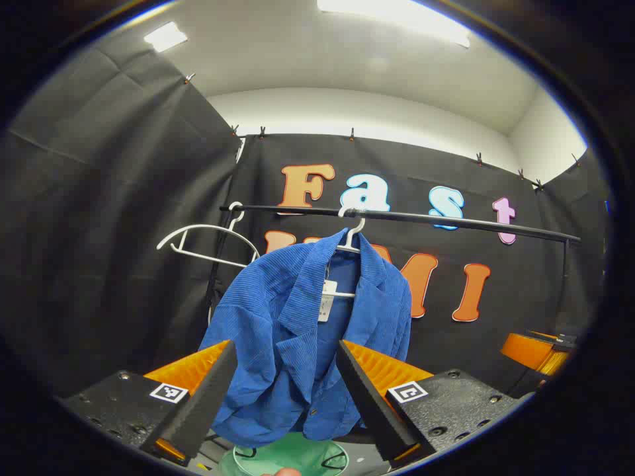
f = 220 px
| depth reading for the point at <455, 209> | 82 cm |
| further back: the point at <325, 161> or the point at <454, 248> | the point at <325, 161> |
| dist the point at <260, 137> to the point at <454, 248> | 124 cm |
